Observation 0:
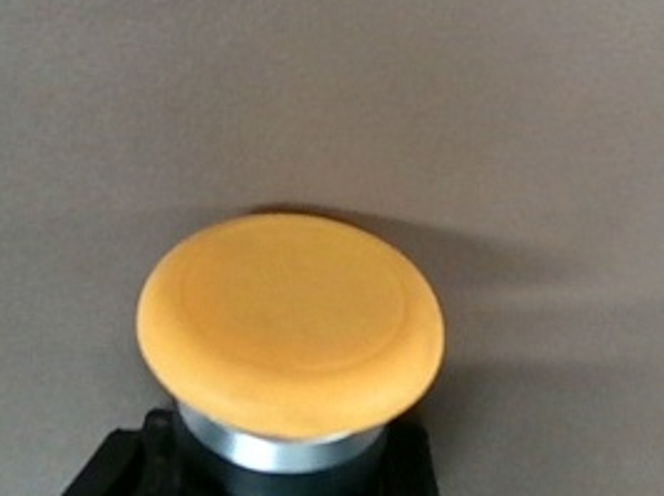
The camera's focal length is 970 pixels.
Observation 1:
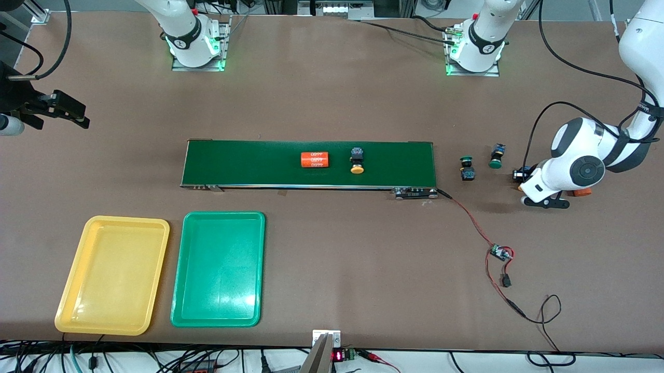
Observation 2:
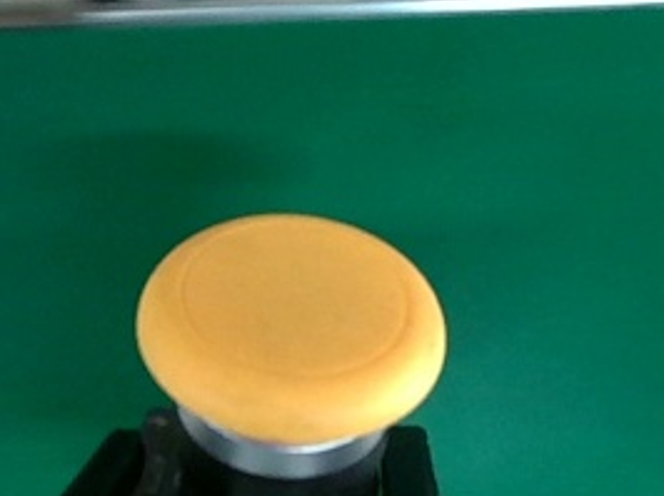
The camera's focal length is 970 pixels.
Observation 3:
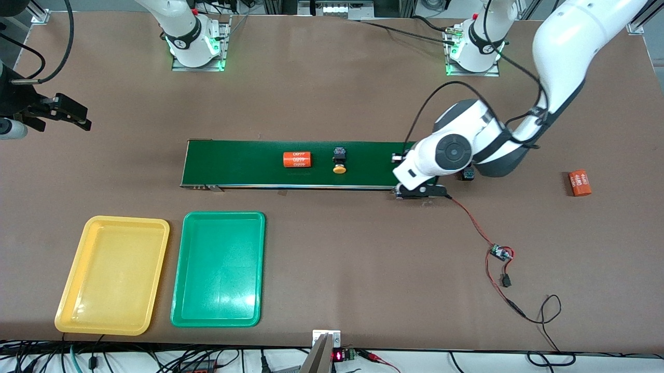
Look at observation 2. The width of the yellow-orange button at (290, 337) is 36 mm.
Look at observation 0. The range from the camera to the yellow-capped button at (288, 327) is 118 mm.
